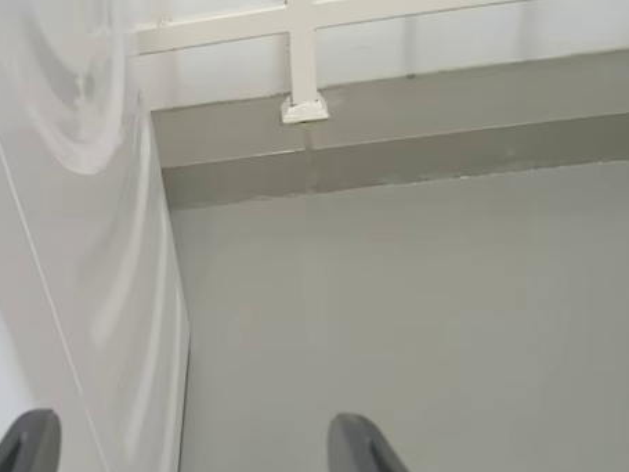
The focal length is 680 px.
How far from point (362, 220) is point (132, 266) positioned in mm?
517

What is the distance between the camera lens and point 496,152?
996mm

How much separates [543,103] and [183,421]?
0.69 metres

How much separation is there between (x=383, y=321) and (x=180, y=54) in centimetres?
54.0

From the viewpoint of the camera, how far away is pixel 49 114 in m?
0.32

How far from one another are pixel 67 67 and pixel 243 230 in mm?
601

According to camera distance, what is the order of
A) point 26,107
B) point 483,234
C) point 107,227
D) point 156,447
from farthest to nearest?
point 483,234 > point 156,447 > point 107,227 > point 26,107

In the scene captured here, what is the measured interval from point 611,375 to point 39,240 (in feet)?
1.87

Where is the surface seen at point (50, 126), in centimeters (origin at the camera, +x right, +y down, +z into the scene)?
(-12.6, -5.4, 31.4)

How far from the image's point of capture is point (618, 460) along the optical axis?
1.949 feet

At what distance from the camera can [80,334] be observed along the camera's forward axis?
0.33 m

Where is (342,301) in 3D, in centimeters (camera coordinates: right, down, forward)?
(3.2, 7.6, 79.6)

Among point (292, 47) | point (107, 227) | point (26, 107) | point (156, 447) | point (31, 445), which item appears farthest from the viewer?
point (292, 47)

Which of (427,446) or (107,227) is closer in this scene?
(107,227)

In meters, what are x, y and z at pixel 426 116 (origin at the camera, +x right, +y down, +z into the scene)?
(0.152, -0.163, 1.021)

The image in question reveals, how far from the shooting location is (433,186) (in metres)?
1.01

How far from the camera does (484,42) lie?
1117 mm

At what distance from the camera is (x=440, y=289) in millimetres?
804

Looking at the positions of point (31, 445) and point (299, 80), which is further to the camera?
point (299, 80)

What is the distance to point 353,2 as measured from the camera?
3.200ft

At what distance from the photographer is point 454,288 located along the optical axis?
31.59 inches

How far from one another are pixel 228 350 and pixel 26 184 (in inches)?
18.80

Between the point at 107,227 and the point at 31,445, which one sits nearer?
the point at 31,445
